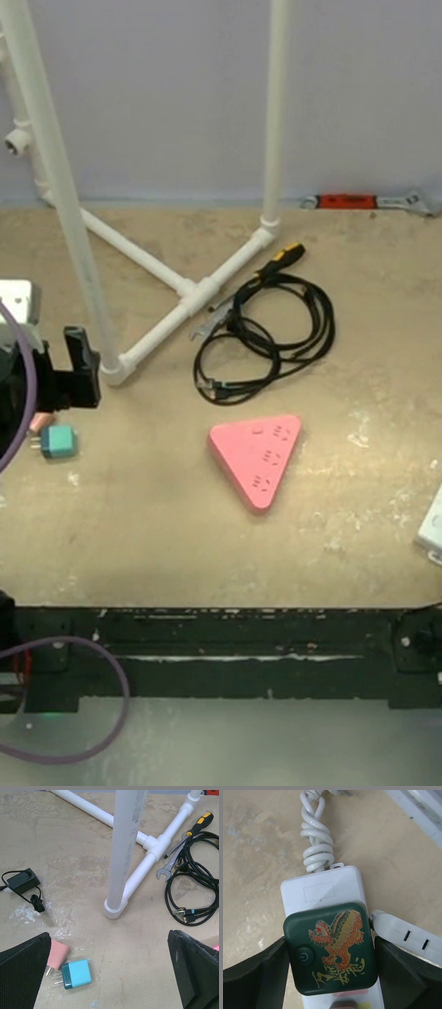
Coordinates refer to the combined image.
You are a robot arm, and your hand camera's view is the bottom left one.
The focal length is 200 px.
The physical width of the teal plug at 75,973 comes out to 4.4 cm.
